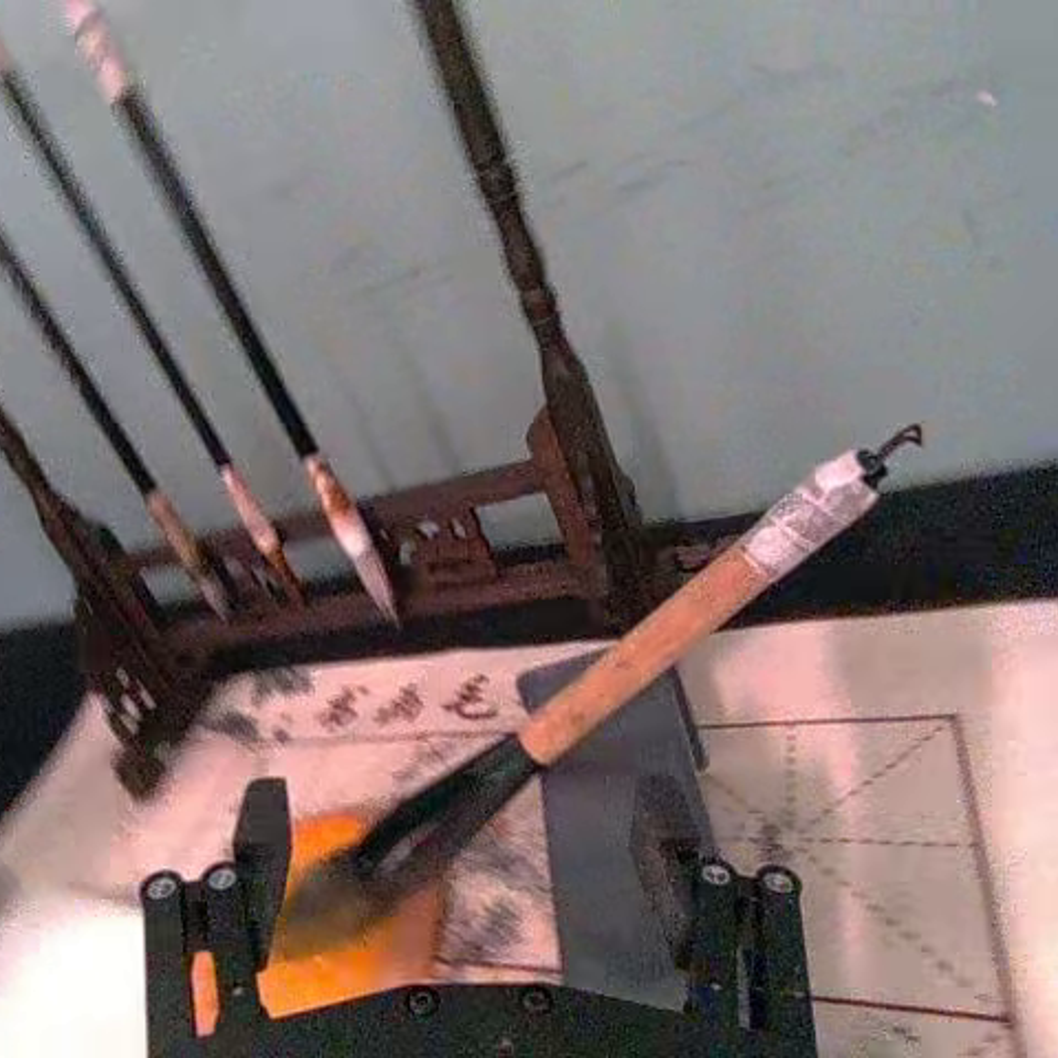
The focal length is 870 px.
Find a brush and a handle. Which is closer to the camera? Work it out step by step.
Brush: at (411, 847), depth: about 25.6 cm
Handle: at (832, 497), depth: about 19.6 cm
Depths: 19.6 < 25.6
Closer to the camera: handle
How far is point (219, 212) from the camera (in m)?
0.43
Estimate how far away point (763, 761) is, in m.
0.30
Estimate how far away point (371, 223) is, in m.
0.41
